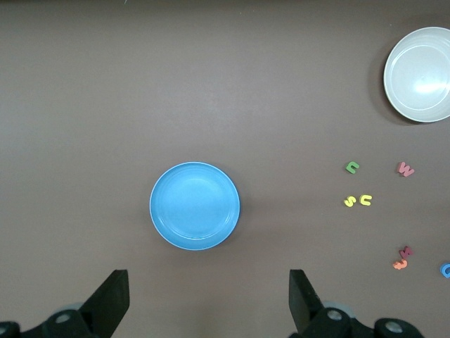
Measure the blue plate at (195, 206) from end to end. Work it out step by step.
Physical size ≈ 20.0 cm
Edges: (149, 206), (240, 206)
Size in the image = 240 - 149 = 91 px
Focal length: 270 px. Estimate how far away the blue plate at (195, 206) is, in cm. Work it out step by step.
Depth = focal length · physical size / size in the image = 270 · 20.0 / 91 = 59.3 cm
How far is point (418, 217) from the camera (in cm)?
63.0
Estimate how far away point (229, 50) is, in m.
0.59
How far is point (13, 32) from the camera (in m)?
0.58
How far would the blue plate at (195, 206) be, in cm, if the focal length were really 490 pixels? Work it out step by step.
Depth = focal length · physical size / size in the image = 490 · 20.0 / 91 = 107.7 cm
